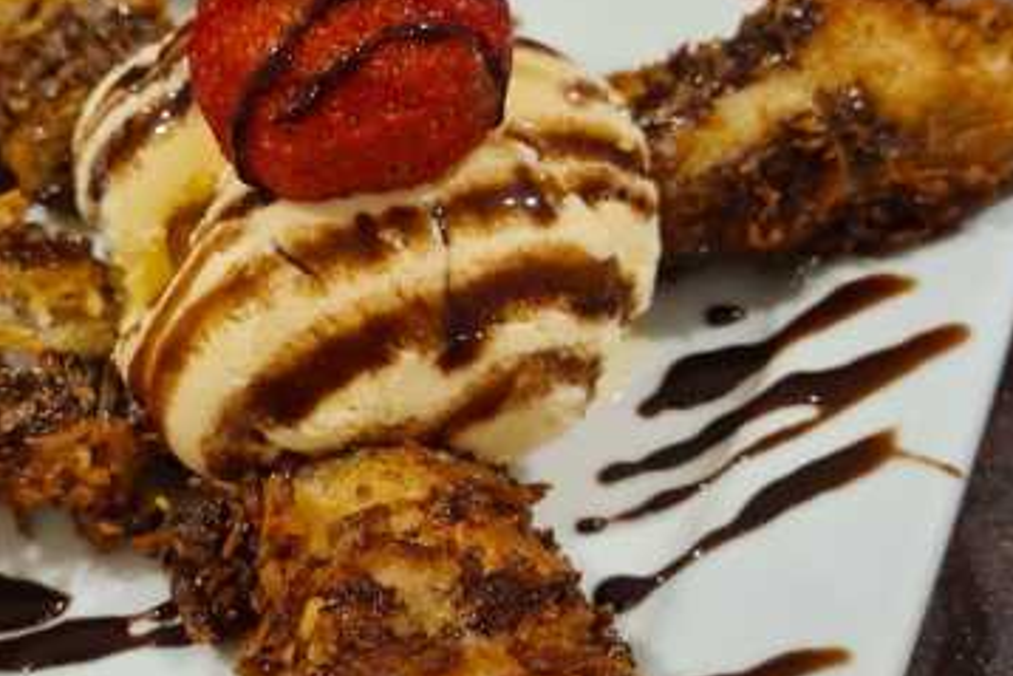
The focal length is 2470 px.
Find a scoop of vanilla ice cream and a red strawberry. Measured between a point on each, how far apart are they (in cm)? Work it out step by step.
Scoop of vanilla ice cream: at (372, 275), depth ≈ 30.0 cm
Red strawberry: at (346, 46), depth ≈ 29.1 cm
Offset across the image ≈ 2.7 cm
Depth offset = 30.0 - 29.1 = 0.9 cm
Total distance = √(offset across the image² + depth offset²) = √(2.7² + 0.9²) = 2.8 cm
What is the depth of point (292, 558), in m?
0.294
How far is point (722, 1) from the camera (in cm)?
37.8
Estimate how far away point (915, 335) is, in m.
0.322
